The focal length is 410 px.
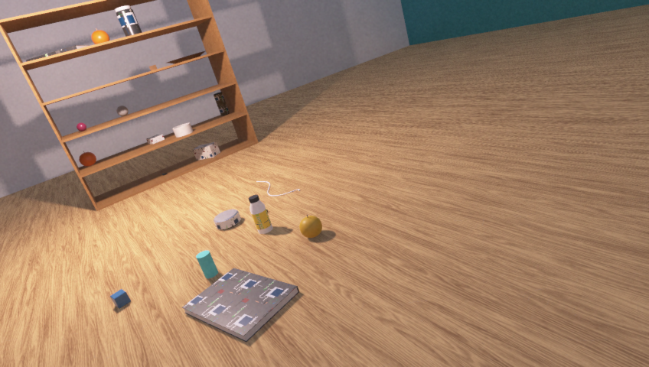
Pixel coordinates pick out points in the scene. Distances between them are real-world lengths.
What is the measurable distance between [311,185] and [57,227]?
1294 mm

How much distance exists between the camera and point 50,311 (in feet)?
3.729

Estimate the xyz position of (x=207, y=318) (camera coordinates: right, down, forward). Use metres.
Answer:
(-0.249, 0.287, 0.866)

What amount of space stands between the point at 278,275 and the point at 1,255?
58.78 inches

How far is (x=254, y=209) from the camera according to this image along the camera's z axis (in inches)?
46.65

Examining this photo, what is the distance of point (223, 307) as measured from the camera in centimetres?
88.5

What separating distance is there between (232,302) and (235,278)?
0.096 metres

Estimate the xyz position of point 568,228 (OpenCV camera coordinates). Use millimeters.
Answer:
(497, 91, 831)

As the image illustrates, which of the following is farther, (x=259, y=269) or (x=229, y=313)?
(x=259, y=269)

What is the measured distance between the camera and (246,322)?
816mm

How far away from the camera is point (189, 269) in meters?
1.135

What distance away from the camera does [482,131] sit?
58.95 inches

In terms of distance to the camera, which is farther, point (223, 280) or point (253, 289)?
point (223, 280)

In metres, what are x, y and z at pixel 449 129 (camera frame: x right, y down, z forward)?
(0.496, -0.214, 1.619)

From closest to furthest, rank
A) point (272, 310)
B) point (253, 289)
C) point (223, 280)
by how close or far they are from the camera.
point (272, 310) < point (253, 289) < point (223, 280)

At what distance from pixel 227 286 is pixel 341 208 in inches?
16.47

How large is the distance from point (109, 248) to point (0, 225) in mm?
1303

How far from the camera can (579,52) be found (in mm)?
2201

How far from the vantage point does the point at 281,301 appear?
853mm

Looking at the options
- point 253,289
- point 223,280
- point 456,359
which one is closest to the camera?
point 456,359

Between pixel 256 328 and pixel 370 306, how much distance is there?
23.0cm

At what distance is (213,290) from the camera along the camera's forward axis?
964 millimetres
